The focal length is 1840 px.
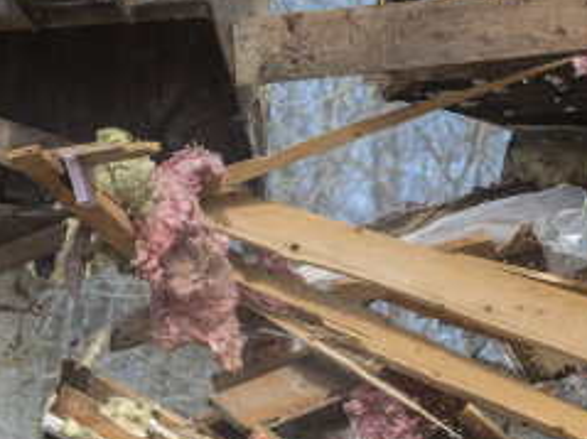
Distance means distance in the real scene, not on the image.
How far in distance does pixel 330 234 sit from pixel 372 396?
3.16 ft

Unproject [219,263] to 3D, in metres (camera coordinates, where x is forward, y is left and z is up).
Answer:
(8.05, 0.32, -0.19)

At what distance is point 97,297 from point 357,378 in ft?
50.9

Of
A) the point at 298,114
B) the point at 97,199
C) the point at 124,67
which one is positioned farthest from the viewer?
the point at 298,114

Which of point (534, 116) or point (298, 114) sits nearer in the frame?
point (534, 116)

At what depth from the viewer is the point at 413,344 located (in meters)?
7.98

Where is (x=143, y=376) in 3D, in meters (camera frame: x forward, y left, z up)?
(22.48, 1.83, -1.92)

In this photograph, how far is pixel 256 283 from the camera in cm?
825

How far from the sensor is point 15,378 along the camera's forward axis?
8.51 metres

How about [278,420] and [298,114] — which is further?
[298,114]

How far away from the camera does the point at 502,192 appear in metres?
9.43

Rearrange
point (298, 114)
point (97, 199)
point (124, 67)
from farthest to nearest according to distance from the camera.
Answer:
1. point (298, 114)
2. point (124, 67)
3. point (97, 199)

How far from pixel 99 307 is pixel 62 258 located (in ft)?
52.1

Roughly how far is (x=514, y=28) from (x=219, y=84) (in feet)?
5.51

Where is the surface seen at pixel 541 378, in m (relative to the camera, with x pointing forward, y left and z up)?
(9.53, -1.28, -0.82)

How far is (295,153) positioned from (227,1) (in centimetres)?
113

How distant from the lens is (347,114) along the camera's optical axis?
956 inches

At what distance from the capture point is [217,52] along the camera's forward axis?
8713 millimetres

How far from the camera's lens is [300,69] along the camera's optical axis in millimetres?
8236

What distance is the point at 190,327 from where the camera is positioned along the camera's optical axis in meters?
8.14

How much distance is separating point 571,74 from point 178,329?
2067mm

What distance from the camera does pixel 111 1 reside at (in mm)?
8296
